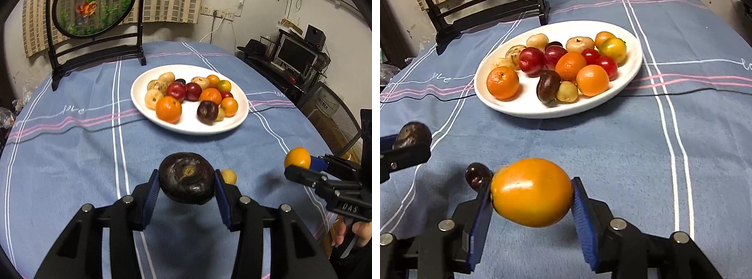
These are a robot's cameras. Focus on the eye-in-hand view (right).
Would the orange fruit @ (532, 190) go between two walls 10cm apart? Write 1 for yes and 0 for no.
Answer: 1
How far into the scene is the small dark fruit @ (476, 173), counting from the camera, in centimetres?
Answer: 21.1cm.
